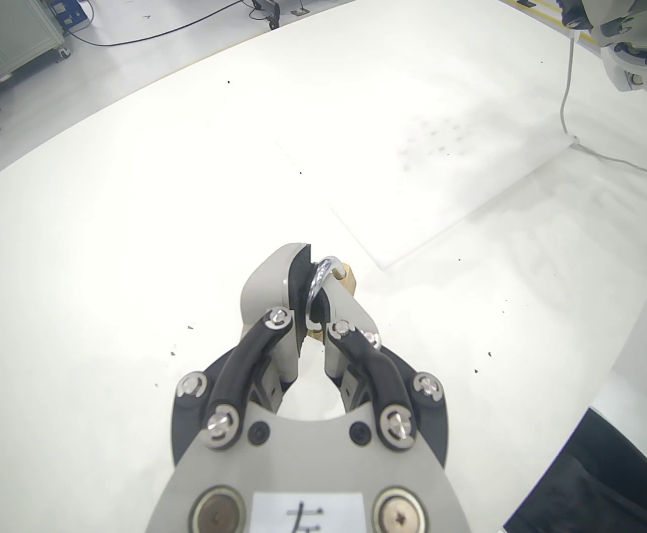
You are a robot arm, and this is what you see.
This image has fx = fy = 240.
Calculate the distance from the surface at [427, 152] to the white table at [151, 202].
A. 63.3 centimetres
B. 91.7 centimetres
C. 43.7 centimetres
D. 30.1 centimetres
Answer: D
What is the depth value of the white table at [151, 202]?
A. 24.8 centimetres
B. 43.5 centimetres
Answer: A
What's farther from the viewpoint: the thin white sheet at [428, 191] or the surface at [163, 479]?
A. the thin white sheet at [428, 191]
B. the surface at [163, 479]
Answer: A
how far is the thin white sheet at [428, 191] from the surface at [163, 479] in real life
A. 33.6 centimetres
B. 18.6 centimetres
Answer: A
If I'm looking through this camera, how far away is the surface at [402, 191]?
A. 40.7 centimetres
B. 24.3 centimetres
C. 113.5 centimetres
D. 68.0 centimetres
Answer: B
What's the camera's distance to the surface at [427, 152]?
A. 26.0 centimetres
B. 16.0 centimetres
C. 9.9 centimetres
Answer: A
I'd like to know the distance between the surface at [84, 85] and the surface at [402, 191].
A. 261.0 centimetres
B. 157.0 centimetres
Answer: A
